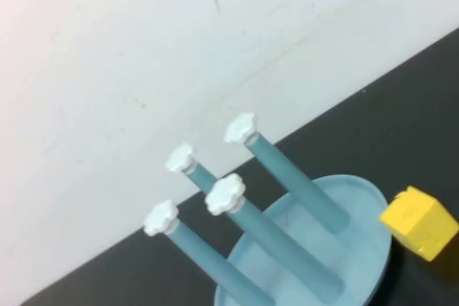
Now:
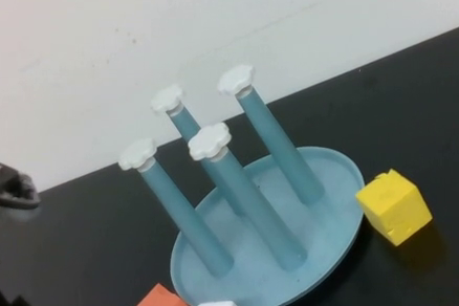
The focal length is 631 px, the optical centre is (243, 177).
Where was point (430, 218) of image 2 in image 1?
[458, 228]
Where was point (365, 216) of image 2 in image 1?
[393, 236]
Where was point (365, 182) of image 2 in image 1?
[387, 203]
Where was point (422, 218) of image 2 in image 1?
[450, 230]
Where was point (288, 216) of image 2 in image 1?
[319, 249]
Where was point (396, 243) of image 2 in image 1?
[429, 258]
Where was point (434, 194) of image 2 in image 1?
[457, 202]
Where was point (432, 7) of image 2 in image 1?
[420, 18]
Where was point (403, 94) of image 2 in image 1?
[409, 108]
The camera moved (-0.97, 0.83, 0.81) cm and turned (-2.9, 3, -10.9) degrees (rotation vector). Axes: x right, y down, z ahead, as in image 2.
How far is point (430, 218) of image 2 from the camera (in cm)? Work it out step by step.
In image 1: (458, 228)
Lens distortion: small
With the camera's turn undone = (458, 228) rotated by (2.9, -3, 10.9) degrees = (411, 231)
Parallax in x = 411 − 430 = -19 px
Pixels from centre = 411 − 243 = 168 px
Depth = (focal length × move right − pixels from centre × move ahead) / parallax = (631 × (-0.97) − 168 × 0.81) / (-19) = (-612.07 − 136.08) / (-19) = -748.15 / (-19) = 39.4 cm
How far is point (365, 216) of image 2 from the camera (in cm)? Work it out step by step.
In image 1: (393, 236)
Lens distortion: small
With the camera's turn undone = (393, 236) rotated by (2.9, -3, 10.9) degrees = (348, 227)
Parallax in x = 348 − 365 = -17 px
Pixels from centre = 348 − 243 = 105 px
Depth = (focal length × move right − pixels from centre × move ahead) / parallax = (631 × (-0.97) − 105 × 0.81) / (-17) = (-612.07 − 85.05) / (-17) = -697.12 / (-17) = 41.0 cm
